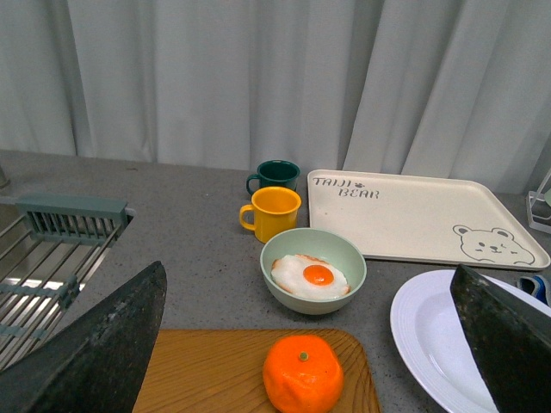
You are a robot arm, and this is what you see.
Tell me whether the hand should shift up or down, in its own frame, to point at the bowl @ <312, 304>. Down.
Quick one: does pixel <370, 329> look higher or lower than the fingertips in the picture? Lower.
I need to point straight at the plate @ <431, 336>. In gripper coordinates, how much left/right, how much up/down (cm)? Right: 17.7 centimeters; down: 26.5 centimeters.
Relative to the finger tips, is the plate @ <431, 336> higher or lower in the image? Lower.
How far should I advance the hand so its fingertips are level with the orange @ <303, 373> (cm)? 10.7 centimeters.
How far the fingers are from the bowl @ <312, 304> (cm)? 29.7 centimeters.
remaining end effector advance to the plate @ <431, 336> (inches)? 7.8 inches.
